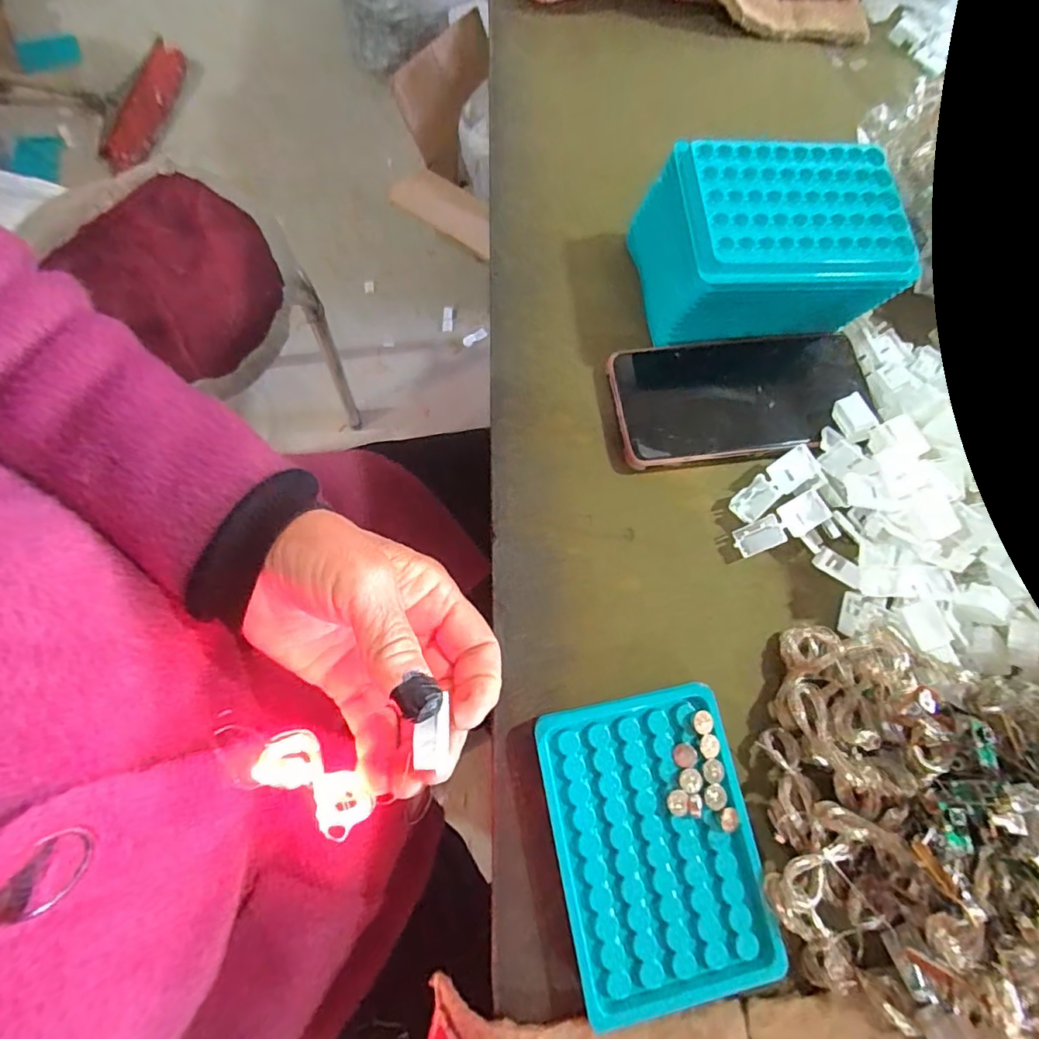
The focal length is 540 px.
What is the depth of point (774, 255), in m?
0.30
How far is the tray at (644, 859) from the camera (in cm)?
26.5
